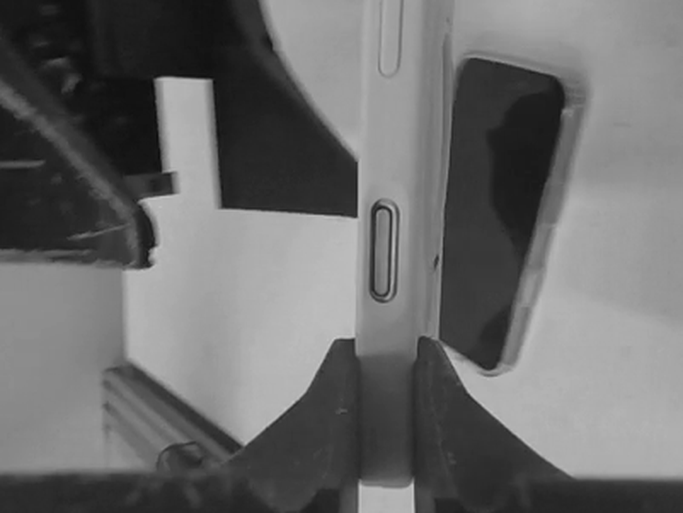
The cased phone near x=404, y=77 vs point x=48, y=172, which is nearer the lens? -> The cased phone near x=404, y=77
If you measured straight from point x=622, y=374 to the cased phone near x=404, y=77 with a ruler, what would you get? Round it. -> 8 inches
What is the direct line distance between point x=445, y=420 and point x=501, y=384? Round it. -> 10 inches
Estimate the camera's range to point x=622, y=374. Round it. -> 11 inches
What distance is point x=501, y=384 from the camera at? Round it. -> 13 inches
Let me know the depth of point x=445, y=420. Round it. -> 4 inches
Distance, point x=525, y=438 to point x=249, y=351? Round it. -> 11 inches
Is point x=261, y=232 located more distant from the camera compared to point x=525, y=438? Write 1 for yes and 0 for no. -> 1
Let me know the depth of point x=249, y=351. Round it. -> 21 inches
